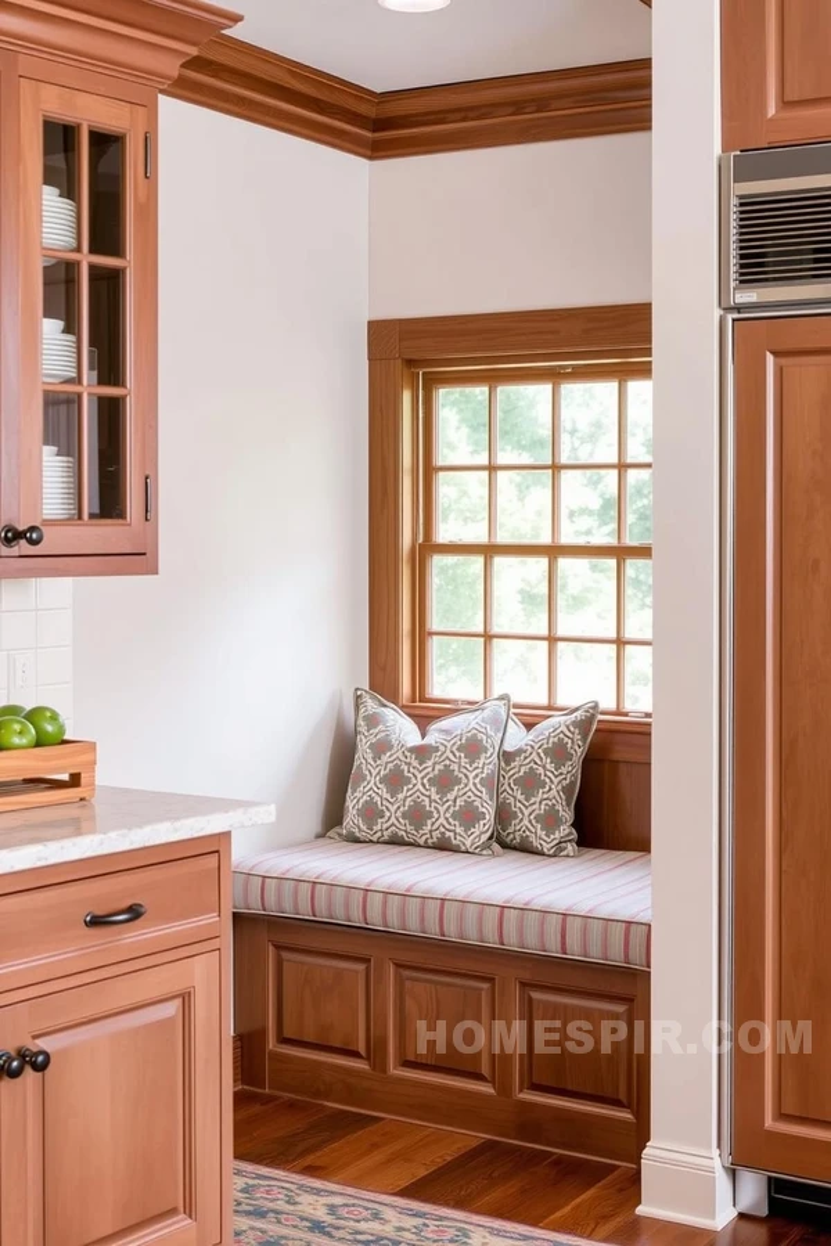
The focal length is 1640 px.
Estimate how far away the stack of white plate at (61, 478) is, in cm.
320.5
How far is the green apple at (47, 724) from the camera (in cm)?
318.2
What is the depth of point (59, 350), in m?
3.191
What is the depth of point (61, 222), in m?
3.174
